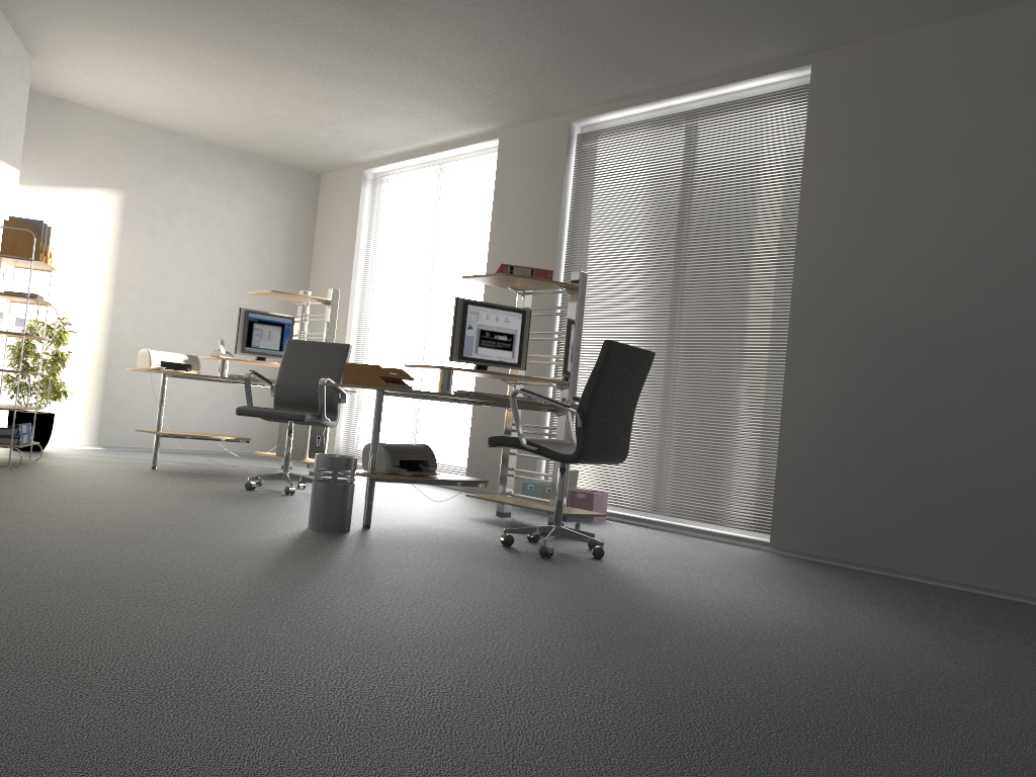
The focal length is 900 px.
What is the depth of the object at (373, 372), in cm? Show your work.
Opposite edges: (342, 377), (413, 377)
Real size ~ 38.0 cm
Size in the image = 413 - 342 = 71 px
Distance from the camera = focal length * real size / size in the image = 900 * 38.0 / 71 = 481.7 cm
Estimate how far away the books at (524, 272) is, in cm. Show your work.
Opposite edges: (497, 268), (553, 275)
Real size ~ 34.2 cm
Size in the image = sqrt((553 - 497)**2 + (275 - 268)**2) = 56 px
Distance from the camera = focal length * real size / size in the image = 900 * 34.2 / 56 = 549.6 cm
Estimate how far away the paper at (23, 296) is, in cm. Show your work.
Opposite edges: (0, 295), (47, 301)
Real size ~ 33.6 cm
Size in the image = sqrt((47 - 0)**2 + (301 - 295)**2) = 47 px
Distance from the camera = focal length * real size / size in the image = 900 * 33.6 / 47 = 643.4 cm
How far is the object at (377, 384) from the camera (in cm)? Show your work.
Opposite edges: (341, 381), (406, 383)
Real size ~ 34.6 cm
Size in the image = sqrt((406 - 341)**2 + (383 - 381)**2) = 65 px
Distance from the camera = focal length * real size / size in the image = 900 * 34.6 / 65 = 479.1 cm
